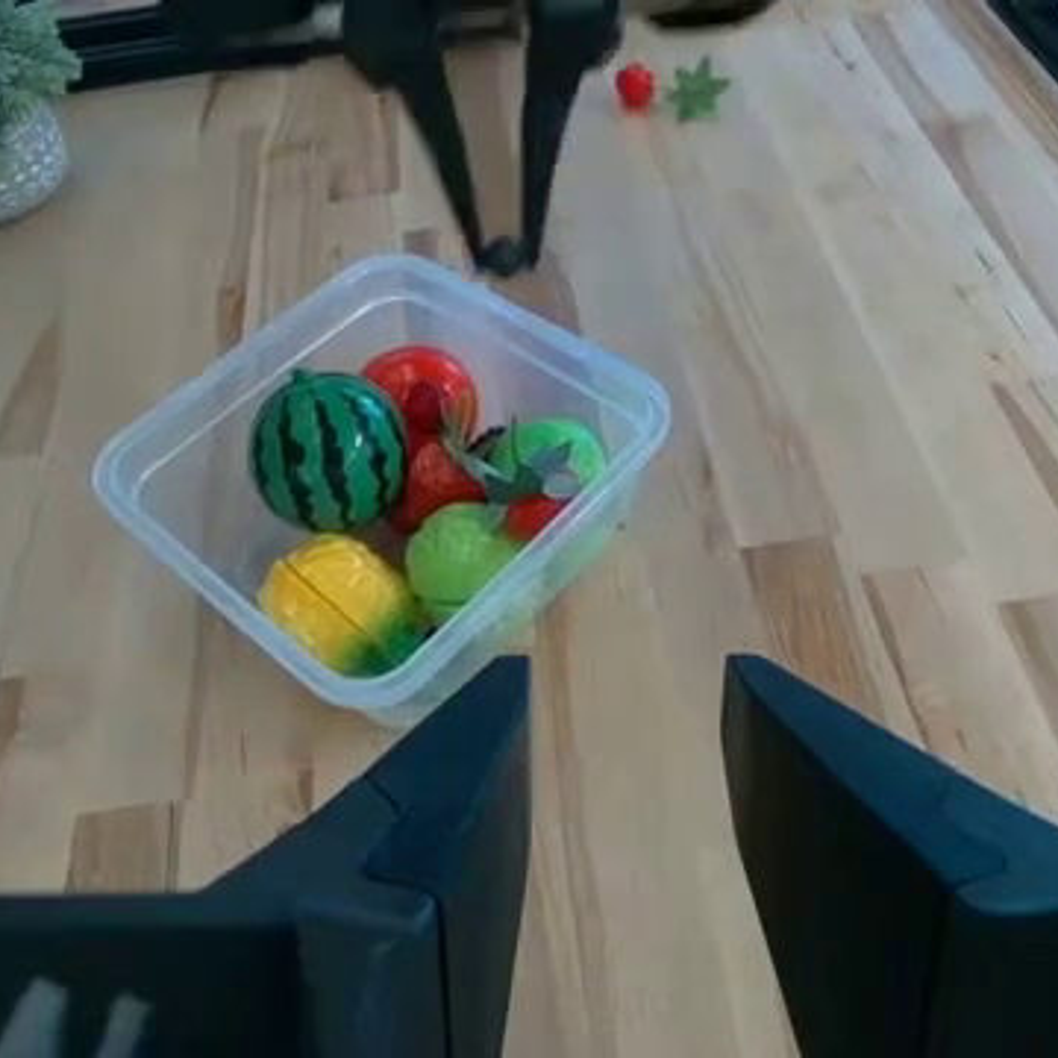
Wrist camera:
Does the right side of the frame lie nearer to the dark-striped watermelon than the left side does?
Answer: No.
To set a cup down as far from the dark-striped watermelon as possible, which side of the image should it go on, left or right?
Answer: Right.
